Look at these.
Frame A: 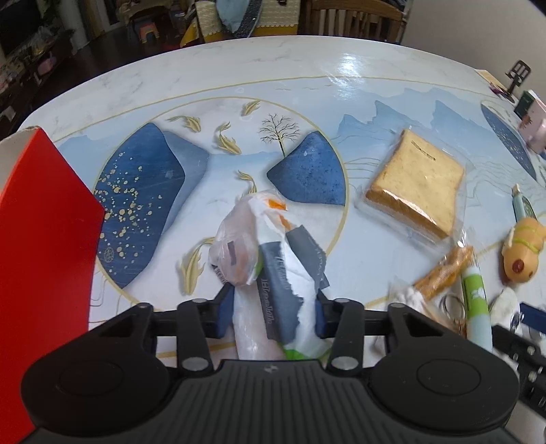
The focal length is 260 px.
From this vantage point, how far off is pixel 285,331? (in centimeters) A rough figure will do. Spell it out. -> eleven centimetres
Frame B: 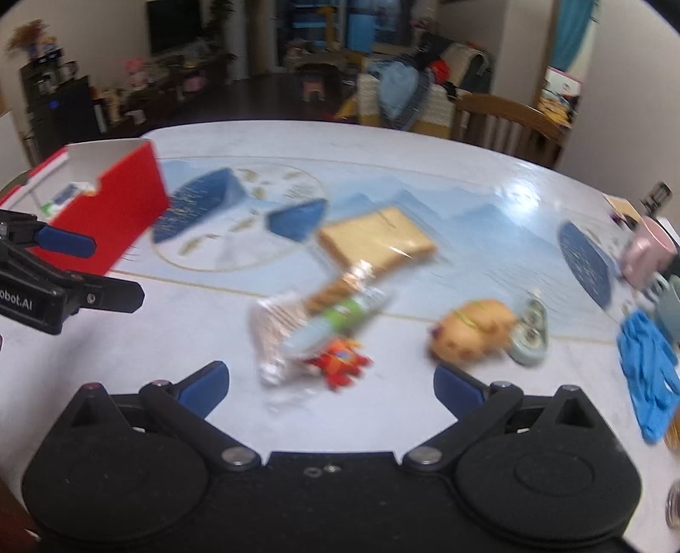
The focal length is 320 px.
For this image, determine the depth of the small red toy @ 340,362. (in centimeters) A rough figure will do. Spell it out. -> twenty-four centimetres
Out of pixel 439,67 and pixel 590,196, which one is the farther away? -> pixel 439,67
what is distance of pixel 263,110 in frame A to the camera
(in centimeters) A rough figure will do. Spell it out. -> twenty-seven centimetres
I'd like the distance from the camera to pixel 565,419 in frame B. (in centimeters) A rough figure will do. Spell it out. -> seven centimetres
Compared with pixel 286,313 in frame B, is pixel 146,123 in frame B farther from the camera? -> yep
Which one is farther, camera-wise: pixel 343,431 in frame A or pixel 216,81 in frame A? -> pixel 216,81 in frame A
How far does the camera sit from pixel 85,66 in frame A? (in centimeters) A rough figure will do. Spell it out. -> two hundred centimetres
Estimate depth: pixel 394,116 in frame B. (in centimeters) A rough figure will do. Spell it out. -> one hundred sixty-two centimetres
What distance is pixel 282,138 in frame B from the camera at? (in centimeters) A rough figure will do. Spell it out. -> fifty-five centimetres
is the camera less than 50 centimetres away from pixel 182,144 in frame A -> yep
